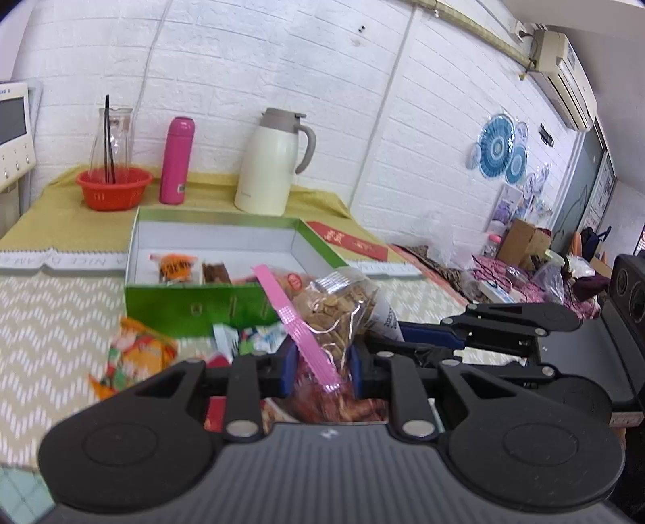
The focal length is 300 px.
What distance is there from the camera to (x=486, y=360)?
42.1cm

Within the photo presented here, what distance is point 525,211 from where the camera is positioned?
1.532 metres

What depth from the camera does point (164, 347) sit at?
0.772 feet

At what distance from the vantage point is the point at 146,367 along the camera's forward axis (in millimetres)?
214

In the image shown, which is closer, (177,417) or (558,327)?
(177,417)

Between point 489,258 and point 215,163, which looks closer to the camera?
point 215,163

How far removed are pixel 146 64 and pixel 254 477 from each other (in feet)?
2.600

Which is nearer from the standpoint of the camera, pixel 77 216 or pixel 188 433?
pixel 188 433

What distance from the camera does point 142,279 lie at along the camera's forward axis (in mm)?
343

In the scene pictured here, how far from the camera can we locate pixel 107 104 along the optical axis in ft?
1.262

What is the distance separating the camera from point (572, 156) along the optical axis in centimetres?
159.3

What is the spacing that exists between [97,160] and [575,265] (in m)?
2.258

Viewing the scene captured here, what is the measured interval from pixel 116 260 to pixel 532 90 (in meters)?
1.778

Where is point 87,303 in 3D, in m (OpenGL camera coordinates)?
(-0.289, -0.042, -0.266)

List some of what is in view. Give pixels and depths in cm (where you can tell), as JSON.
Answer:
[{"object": "green box", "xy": [194, 306], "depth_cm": 27.3}, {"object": "pink flask", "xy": [176, 161], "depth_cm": 57.3}, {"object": "red basket", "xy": [115, 188], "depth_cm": 44.4}, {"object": "clear snack bag", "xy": [339, 310]}, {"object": "cream jug", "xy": [274, 161], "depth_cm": 65.9}]

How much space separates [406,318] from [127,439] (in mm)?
455

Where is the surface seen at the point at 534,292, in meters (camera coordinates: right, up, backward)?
(0.933, -0.112, -1.157)

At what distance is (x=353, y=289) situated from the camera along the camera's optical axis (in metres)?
0.156
